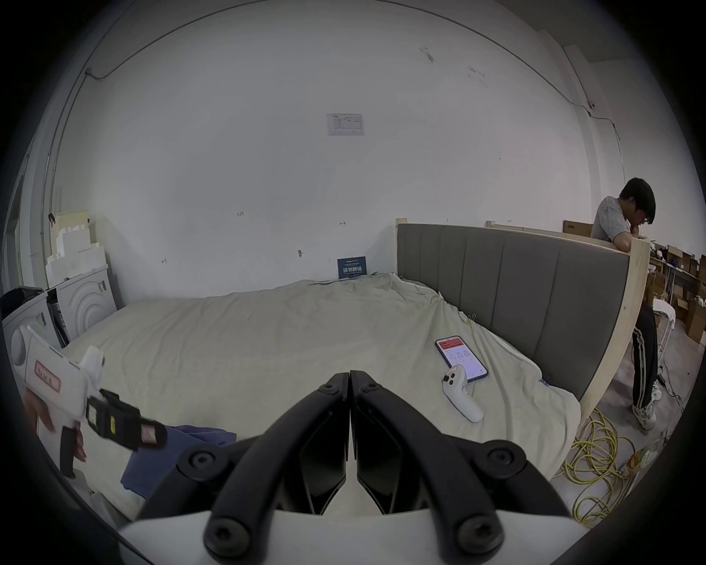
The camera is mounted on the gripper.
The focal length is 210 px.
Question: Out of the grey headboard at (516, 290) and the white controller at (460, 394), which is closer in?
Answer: white controller

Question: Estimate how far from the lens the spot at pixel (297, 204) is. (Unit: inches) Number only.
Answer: 44.7

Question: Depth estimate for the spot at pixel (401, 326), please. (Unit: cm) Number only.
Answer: 61.6

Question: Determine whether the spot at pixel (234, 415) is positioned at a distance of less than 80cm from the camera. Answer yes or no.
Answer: Yes.

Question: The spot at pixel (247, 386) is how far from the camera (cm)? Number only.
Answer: 41.1

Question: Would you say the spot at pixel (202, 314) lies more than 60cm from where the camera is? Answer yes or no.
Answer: Yes.

